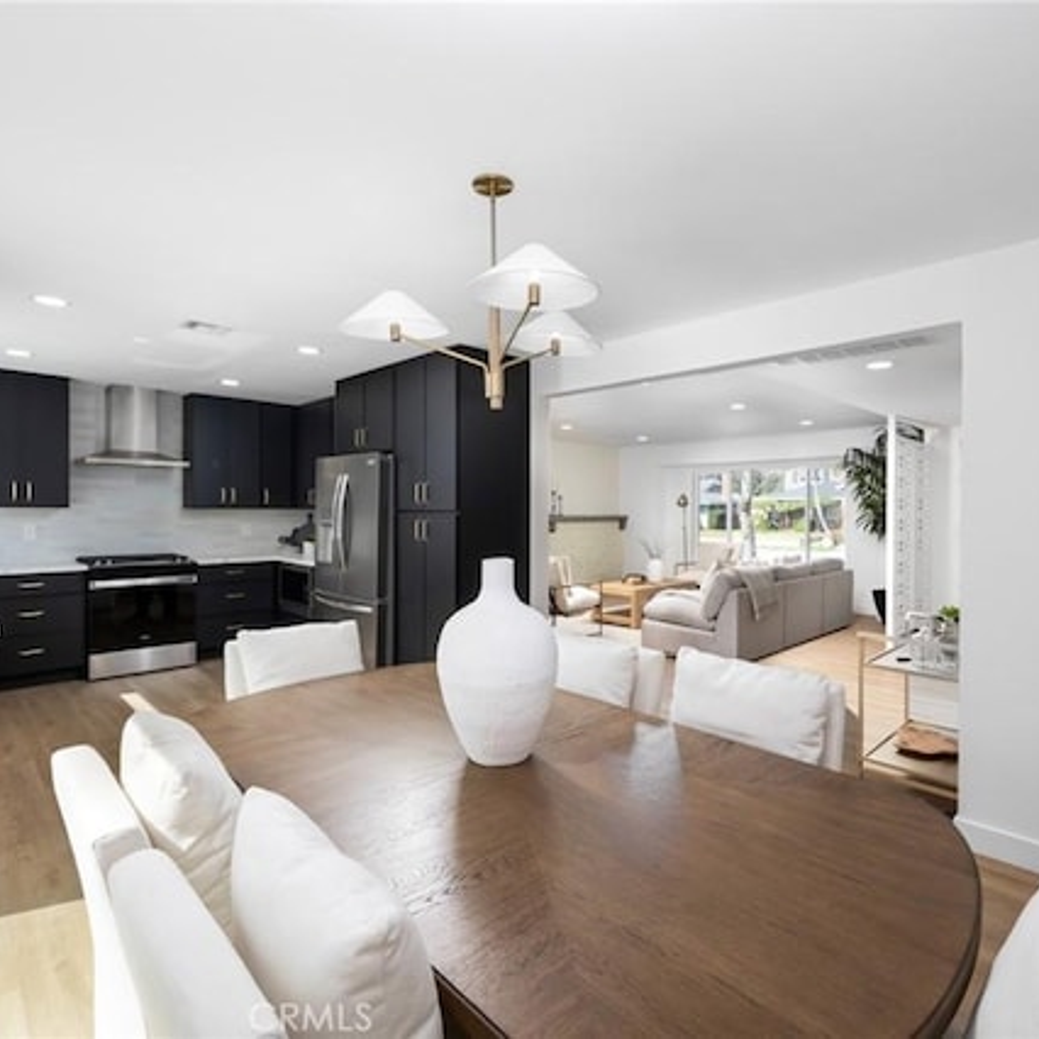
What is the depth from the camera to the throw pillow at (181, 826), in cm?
124.2
